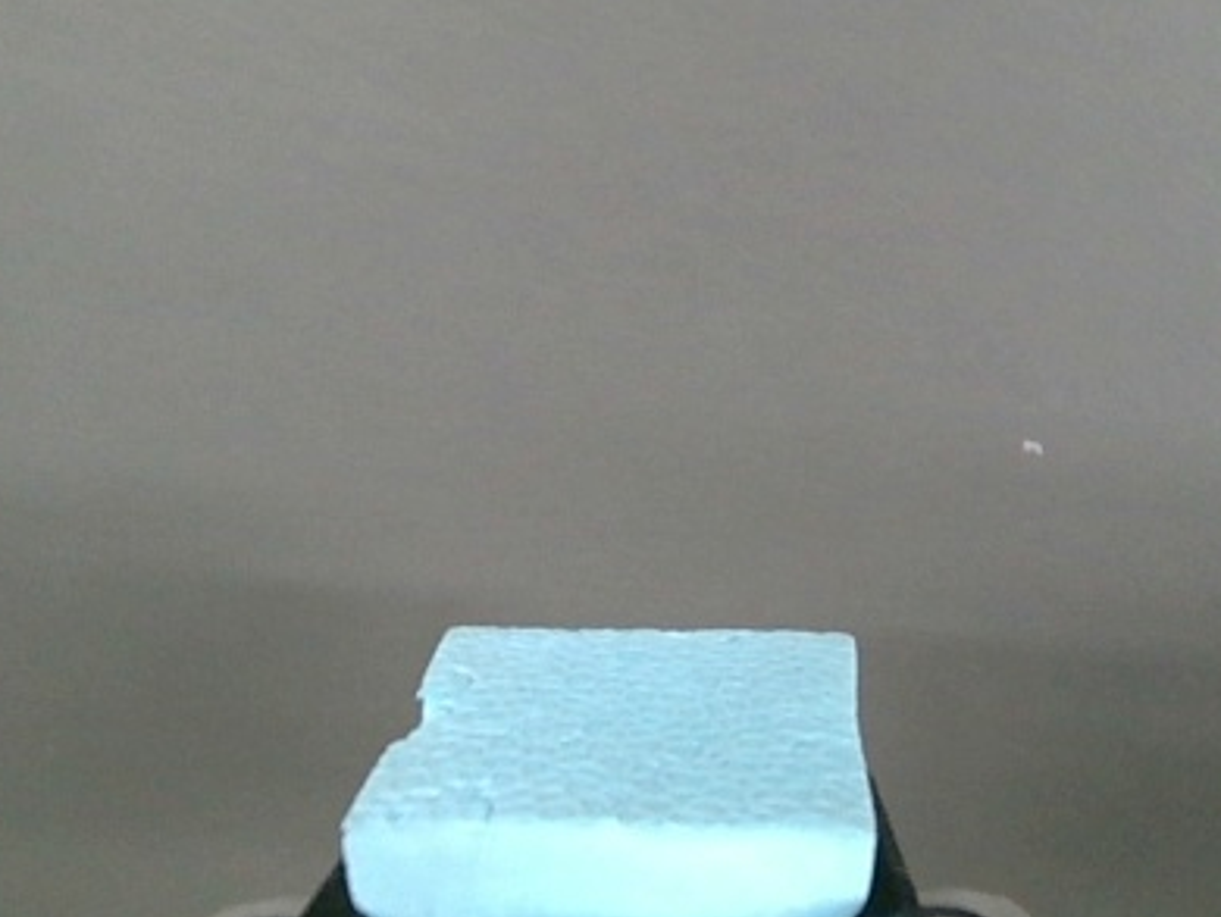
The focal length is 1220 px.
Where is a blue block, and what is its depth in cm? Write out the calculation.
Pixel: (618, 837)
Edges: (355, 898), (862, 898)
Span in the image = 862 - 355 = 507 px
Real span ≈ 5.2 cm
Depth = focal length * real span / span in the image = 1220 * 5.2 / 507 = 12.5 cm
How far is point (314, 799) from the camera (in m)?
0.379
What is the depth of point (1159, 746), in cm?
37.4
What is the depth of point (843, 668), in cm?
14.6
